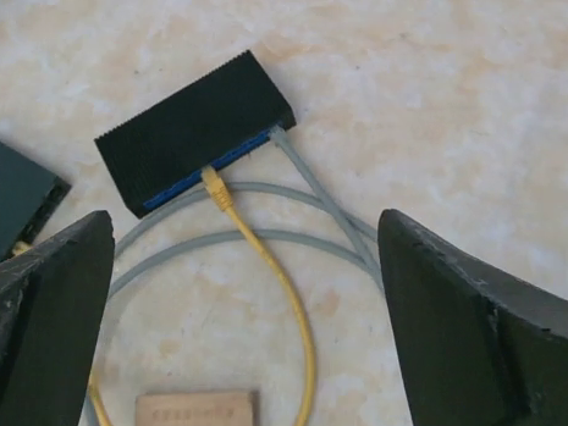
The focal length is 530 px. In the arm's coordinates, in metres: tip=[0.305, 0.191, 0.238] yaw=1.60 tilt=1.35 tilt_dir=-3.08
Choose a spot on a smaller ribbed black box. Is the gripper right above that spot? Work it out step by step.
Smaller ribbed black box: pixel (208, 123)
Spot straight below the gripper: (307, 332)
Error right in the image ≈ -0.065 m
Error up in the image ≈ 0.145 m
Image right, in the arm's axes = (cos(yaw), sin(yaw)) = (cos(1.60), sin(1.60)) = (-0.029, 1.000)
Image up, in the arm's axes = (-sin(yaw), cos(yaw)) = (-1.000, -0.029)
Move = error right · image right + error up · image up = -0.065 · (-0.029, 1.000) + 0.145 · (-1.000, -0.029) = (-0.143, -0.069) m
New position = tip + move = (0.305, 0.191) + (-0.143, -0.069) = (0.162, 0.122) m
Distance to move = √((-0.143)² + (-0.069)²) = 0.159 m
Lined up (within 0.02 m)? 0.159 ≥ 0.02, so no
